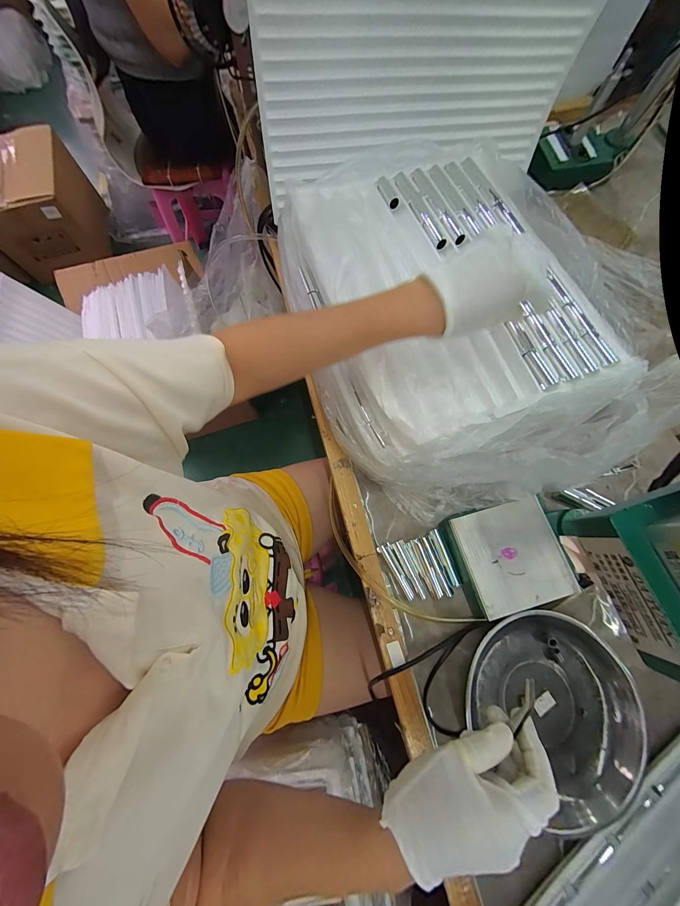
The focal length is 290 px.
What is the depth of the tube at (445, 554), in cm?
39.8
